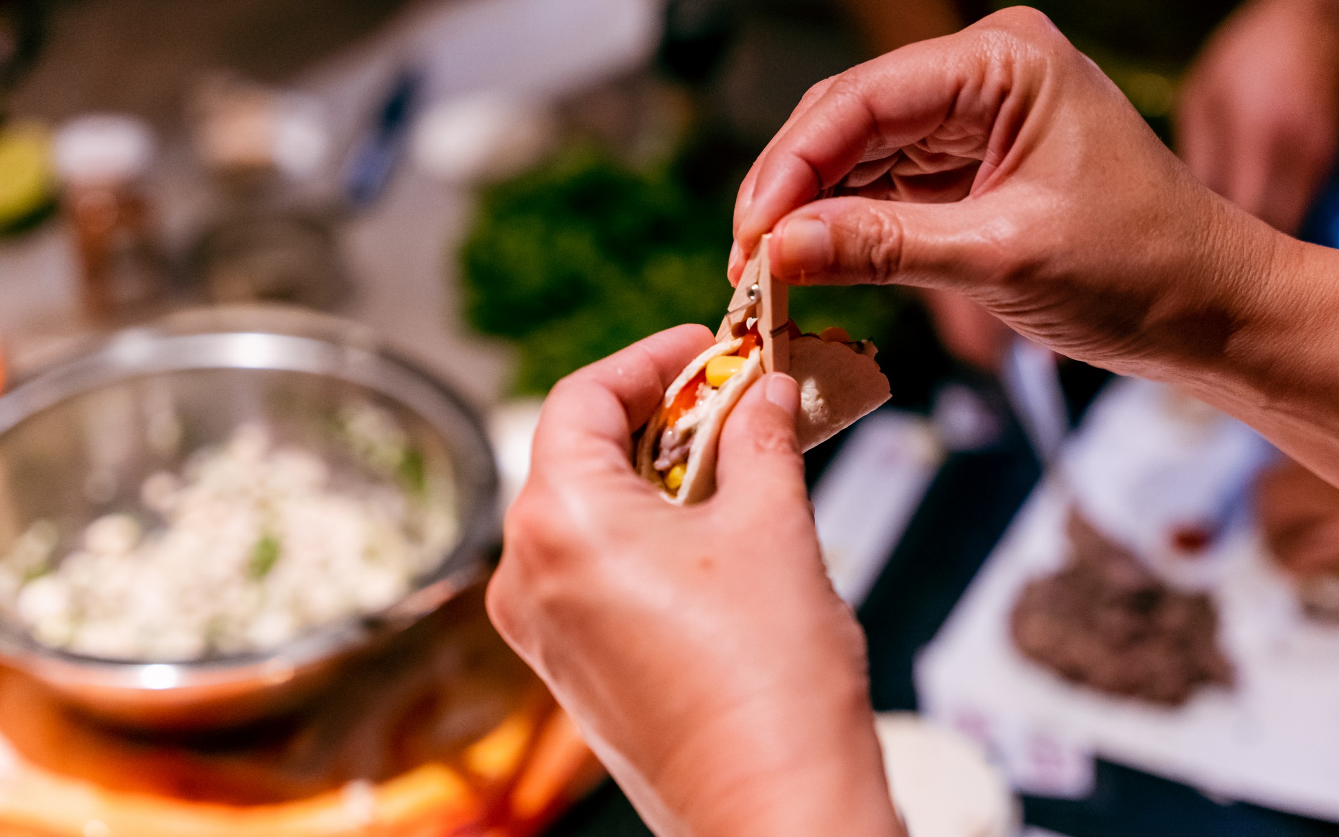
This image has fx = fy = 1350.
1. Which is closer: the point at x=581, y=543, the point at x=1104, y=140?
The point at x=581, y=543.
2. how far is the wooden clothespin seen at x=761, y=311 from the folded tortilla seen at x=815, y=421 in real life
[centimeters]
3.8 cm.
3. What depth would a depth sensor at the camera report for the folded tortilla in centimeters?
36.3 cm.
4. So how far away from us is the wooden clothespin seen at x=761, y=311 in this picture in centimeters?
34.3 cm.
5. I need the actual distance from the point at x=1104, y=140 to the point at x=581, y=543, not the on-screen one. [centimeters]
18.2 cm.
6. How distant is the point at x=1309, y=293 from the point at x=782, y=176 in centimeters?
16.2 cm.
